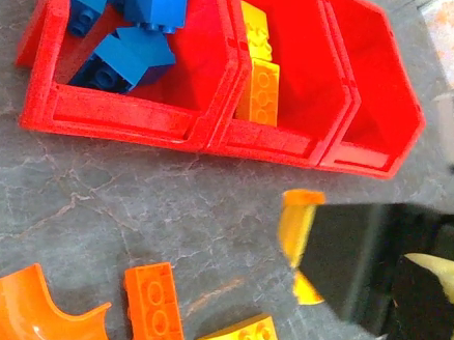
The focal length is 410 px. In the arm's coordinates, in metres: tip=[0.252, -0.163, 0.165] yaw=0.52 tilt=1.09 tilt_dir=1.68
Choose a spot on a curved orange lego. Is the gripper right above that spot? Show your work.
Curved orange lego: pixel (40, 338)
Going straight down, the gripper lands at: (21, 313)
Gap right in the picture ≈ 0.011 m
Gap up in the picture ≈ -0.010 m
Picture right, in the arm's axes = (cos(yaw), sin(yaw)) = (cos(0.52), sin(0.52)) = (0.868, 0.497)
Picture up, in the arm's axes = (-sin(yaw), cos(yaw)) = (-0.497, 0.868)
Move = gap right · picture right + gap up · picture up = 0.011 · (0.868, 0.497) + (-0.010) · (-0.497, 0.868) = (0.015, -0.003) m
Target = tip + move = (0.252, -0.163) + (0.015, -0.003) = (0.267, -0.166) m
Distance to move = √(0.015² + (-0.003)²) = 0.015 m
Lined up (within 0.02 m)? 0.015 < 0.02, so yes
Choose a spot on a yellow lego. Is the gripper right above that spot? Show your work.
Yellow lego: pixel (255, 17)
Going straight down, the gripper lands at: (21, 313)
Gap right in the picture ≈ 0.155 m
Gap up in the picture ≈ 0.253 m
Picture right, in the arm's axes = (cos(yaw), sin(yaw)) = (cos(0.52), sin(0.52)) = (0.868, 0.497)
Picture up, in the arm's axes = (-sin(yaw), cos(yaw)) = (-0.497, 0.868)
Move = gap right · picture right + gap up · picture up = 0.155 · (0.868, 0.497) + 0.253 · (-0.497, 0.868) = (0.009, 0.297) m
Target = tip + move = (0.252, -0.163) + (0.009, 0.297) = (0.261, 0.134) m
Distance to move = √(0.009² + 0.297²) = 0.297 m
Lined up (within 0.02 m)? 0.297 ≥ 0.02, so no
